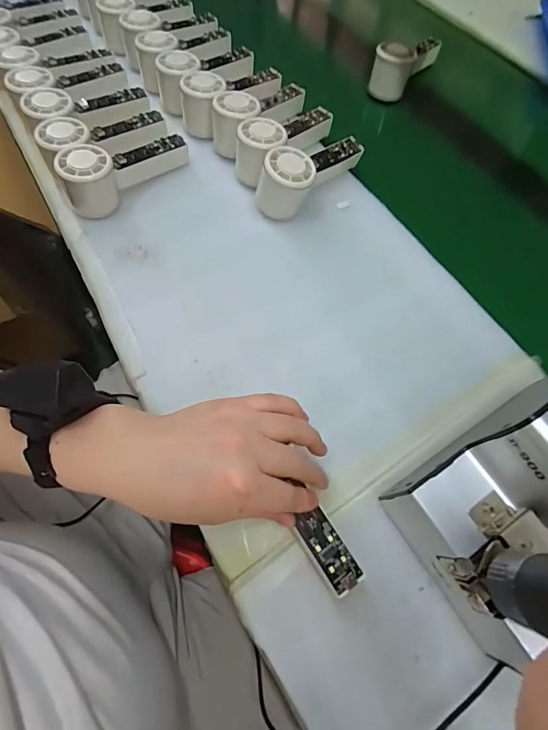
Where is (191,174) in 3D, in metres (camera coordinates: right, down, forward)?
(-0.104, -0.243, 0.493)

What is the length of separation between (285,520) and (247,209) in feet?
1.132

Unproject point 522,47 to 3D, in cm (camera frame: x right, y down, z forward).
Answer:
(46.9, -60.0, 71.2)

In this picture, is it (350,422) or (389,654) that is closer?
(389,654)

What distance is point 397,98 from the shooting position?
1.917 ft

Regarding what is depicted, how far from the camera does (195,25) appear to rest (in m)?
0.580

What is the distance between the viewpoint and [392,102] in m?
0.591

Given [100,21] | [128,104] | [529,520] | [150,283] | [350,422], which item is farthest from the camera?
[100,21]

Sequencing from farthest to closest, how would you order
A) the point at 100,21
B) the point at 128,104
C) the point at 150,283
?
the point at 100,21, the point at 128,104, the point at 150,283

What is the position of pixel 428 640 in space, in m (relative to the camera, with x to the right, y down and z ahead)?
(0.110, 0.196, 0.298)

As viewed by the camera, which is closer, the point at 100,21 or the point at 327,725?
the point at 327,725

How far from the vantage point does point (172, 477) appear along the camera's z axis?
0.248 meters

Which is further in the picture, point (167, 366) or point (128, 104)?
point (128, 104)

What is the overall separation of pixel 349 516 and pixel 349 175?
0.401 m

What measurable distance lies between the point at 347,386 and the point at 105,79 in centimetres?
52.2

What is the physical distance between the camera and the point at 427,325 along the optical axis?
0.414 m

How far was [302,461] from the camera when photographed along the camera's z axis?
0.291m

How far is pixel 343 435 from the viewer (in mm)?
370

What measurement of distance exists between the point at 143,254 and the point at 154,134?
6.32 inches

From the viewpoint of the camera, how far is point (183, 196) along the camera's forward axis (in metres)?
0.475

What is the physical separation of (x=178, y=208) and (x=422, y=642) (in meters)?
0.474

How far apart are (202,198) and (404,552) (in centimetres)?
42.4

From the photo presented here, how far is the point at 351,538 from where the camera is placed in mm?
328
